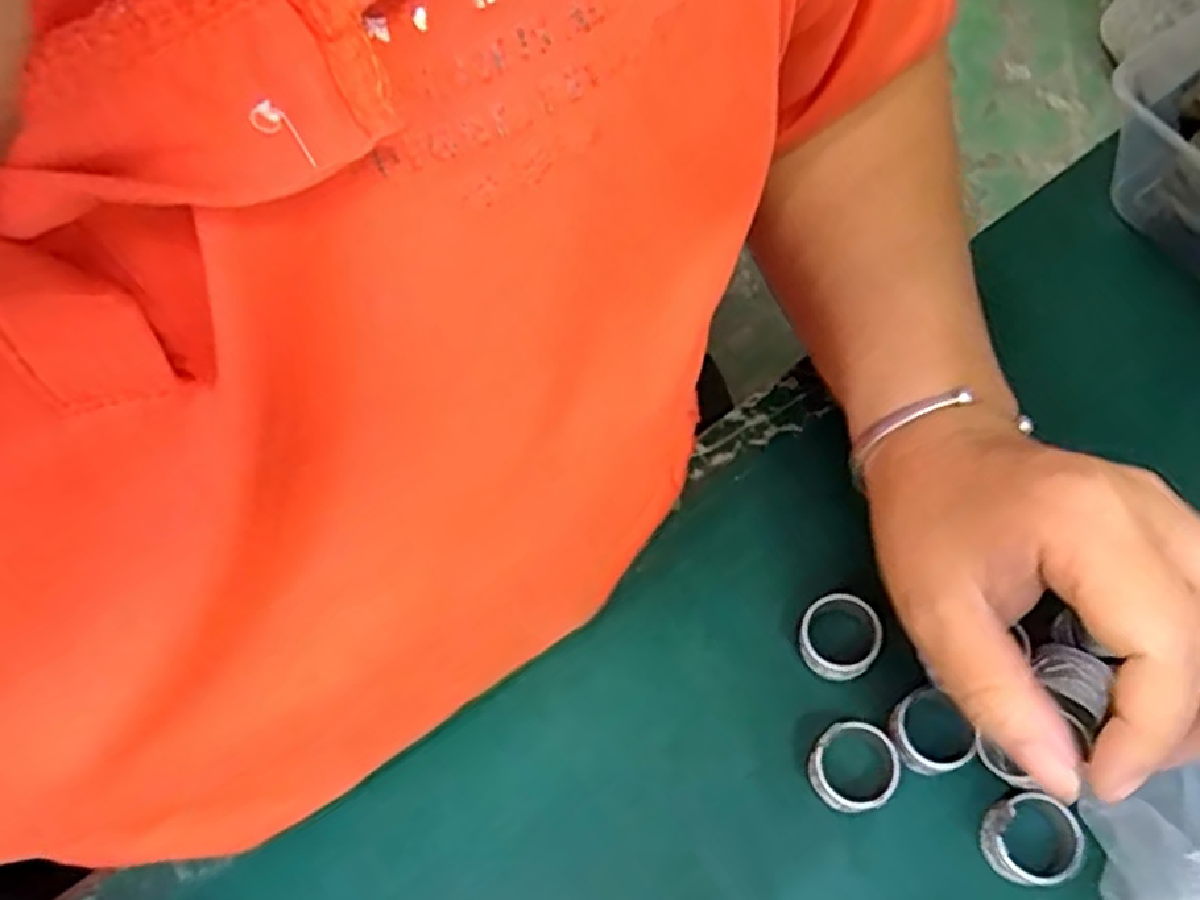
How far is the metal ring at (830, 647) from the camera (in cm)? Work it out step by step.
Edges: (840, 591), (840, 682)
True size: about 3.2 cm
Apparent size = 682 - 591 = 91 px
Focal length: about 880 px
Distance from the camera = focal length * true size / apparent size = 880 * 3.2 / 91 = 30.9 cm
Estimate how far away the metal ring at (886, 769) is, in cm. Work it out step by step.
Edges: (806, 767), (901, 767)
True size: about 3.2 cm
Apparent size = 901 - 806 = 95 px
Distance from the camera = focal length * true size / apparent size = 880 * 3.2 / 95 = 29.6 cm
